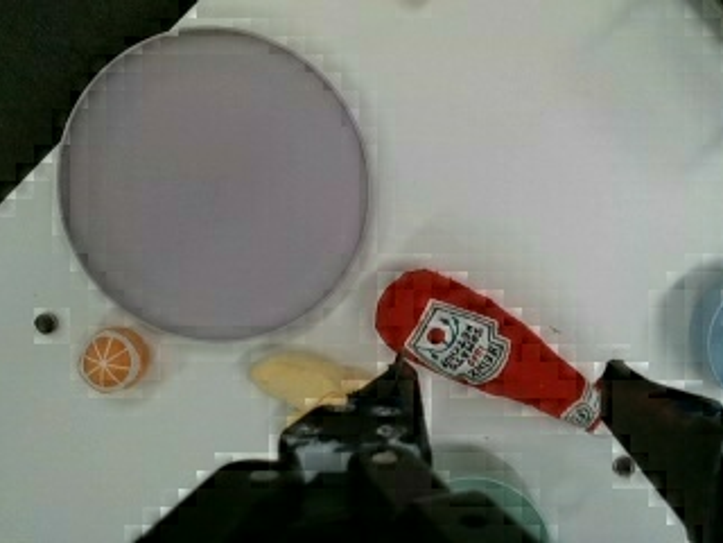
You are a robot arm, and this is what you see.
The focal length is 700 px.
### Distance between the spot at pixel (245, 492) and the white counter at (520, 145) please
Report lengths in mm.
Approx. 480 mm.

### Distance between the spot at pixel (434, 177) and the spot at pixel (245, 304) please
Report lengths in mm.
Approx. 176 mm.

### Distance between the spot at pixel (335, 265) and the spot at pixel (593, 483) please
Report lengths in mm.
Approx. 269 mm.

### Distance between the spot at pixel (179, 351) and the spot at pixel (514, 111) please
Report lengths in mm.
Approx. 321 mm.

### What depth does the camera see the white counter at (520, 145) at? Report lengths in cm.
Approx. 54.2 cm.

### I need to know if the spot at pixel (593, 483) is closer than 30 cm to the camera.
No.

